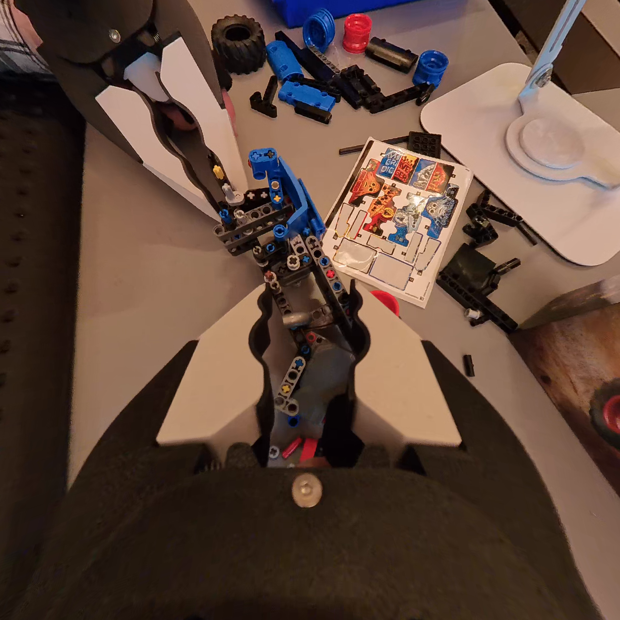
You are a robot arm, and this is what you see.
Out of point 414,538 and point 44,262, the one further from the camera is point 44,262.
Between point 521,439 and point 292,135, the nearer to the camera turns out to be point 521,439.
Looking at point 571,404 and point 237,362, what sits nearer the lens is point 237,362.
